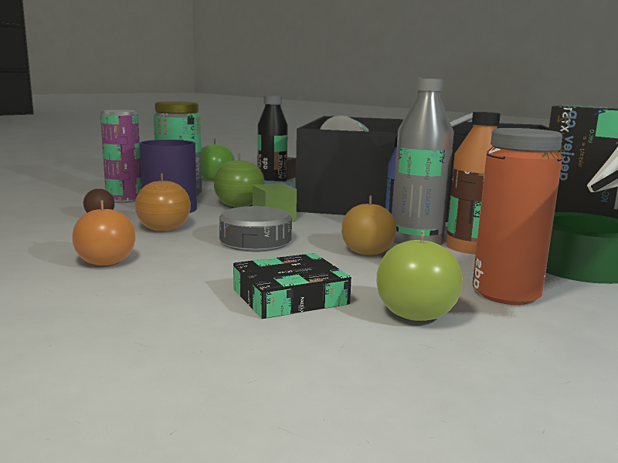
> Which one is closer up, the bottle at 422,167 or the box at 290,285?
The box
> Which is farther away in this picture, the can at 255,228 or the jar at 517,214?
The can
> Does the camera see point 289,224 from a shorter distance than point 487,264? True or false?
False
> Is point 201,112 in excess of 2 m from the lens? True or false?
True
